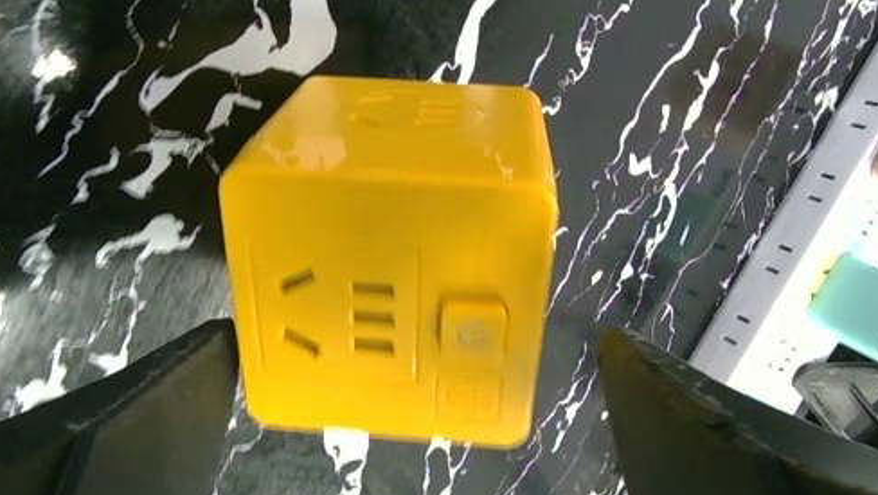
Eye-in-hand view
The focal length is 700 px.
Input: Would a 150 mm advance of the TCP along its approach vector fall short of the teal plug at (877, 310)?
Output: no
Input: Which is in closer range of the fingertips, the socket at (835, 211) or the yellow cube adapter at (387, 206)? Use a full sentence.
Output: The hand is nearer to either the socket at (835, 211) or the yellow cube adapter at (387, 206), and that one is the yellow cube adapter.
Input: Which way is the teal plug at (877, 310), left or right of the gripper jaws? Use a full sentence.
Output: To center on the teal plug at (877, 310), the arm must translate right.
